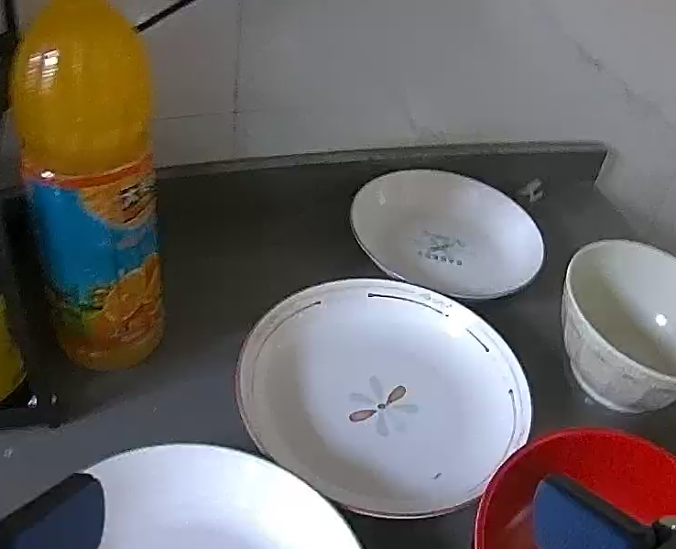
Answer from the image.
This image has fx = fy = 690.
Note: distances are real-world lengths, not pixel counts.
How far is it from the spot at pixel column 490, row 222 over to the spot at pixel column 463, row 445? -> 250 millimetres
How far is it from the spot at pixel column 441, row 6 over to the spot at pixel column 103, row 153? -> 329 millimetres
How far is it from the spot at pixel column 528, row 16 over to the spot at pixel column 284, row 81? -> 230 millimetres
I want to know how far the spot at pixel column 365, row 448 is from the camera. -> 432 millimetres
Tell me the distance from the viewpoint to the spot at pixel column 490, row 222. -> 623 millimetres
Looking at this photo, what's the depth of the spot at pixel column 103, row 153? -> 346 millimetres
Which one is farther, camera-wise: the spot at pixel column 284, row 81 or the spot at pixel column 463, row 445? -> The spot at pixel column 284, row 81
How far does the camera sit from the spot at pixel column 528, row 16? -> 570 millimetres
